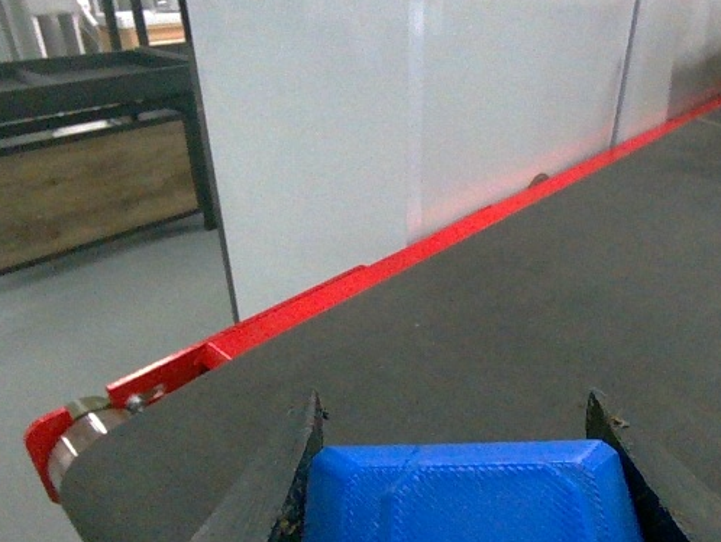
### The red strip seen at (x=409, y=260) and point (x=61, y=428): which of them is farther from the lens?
The red strip seen at (x=409, y=260)

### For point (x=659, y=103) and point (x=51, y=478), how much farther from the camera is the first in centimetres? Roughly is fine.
73 centimeters

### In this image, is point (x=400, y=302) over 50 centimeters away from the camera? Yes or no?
Yes

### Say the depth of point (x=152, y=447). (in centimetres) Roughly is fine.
48 centimeters

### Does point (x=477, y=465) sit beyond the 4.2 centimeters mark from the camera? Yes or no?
Yes

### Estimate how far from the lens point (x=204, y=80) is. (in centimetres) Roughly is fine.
106 centimeters

